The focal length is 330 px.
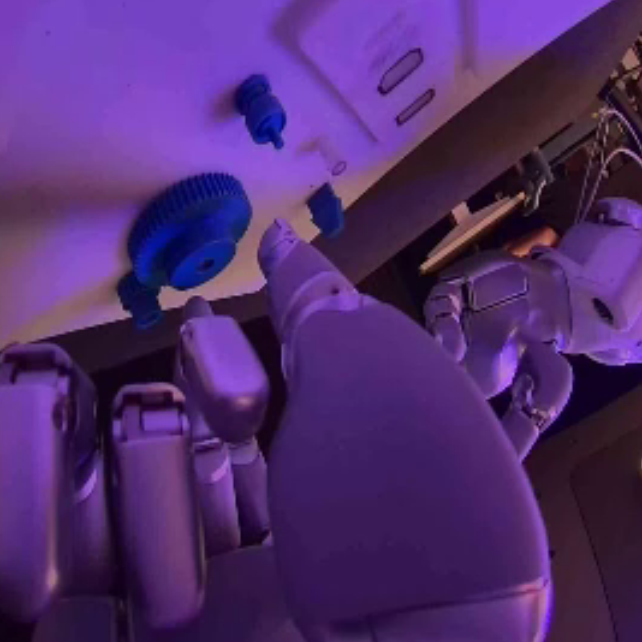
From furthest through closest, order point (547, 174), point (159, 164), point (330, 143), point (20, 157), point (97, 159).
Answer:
point (547, 174) → point (330, 143) → point (159, 164) → point (97, 159) → point (20, 157)

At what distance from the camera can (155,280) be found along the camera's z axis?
5.45 inches

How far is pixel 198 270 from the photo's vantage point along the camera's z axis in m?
0.145

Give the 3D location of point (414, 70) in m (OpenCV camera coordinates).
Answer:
(0.043, -0.090, 0.129)

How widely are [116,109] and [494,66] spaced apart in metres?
0.202

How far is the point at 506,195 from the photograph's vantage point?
4.523 feet

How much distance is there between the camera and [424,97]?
153 millimetres

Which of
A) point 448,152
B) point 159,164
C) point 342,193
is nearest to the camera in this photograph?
point 159,164

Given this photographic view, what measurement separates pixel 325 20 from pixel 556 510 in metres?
2.521

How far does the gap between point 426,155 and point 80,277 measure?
0.861 ft

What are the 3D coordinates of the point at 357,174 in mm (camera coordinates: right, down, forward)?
(26, -82, 218)

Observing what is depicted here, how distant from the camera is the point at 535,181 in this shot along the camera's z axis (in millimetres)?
1173

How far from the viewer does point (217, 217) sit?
0.134 metres

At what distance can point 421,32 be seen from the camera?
10.7 cm

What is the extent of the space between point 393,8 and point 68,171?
11.2cm

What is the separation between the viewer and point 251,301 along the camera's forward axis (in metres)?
0.338

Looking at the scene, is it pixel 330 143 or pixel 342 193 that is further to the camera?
pixel 342 193

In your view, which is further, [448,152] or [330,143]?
[448,152]

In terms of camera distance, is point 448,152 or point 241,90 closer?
point 241,90

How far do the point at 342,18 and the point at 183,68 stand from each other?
0.049 metres

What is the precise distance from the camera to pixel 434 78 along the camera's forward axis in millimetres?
141

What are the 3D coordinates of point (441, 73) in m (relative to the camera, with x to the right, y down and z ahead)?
(0.061, -0.099, 0.140)
